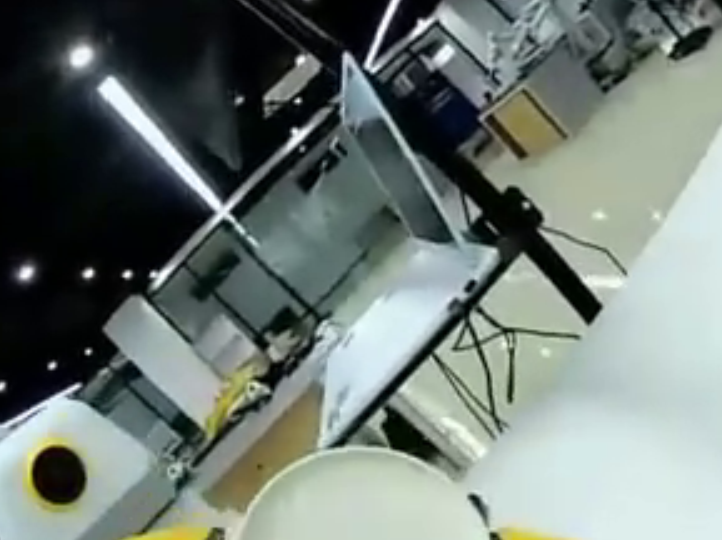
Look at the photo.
How far away from the viewer does the point at (76,361) sit (feet)?
=> 16.1 feet.
What's the spatial distance between the point at (548,68) and the point at (428,13) (feet)?
=> 5.4 feet.
The point at (610,213) and the point at (365,288): which of them is farther from the lens?
=> The point at (365,288).
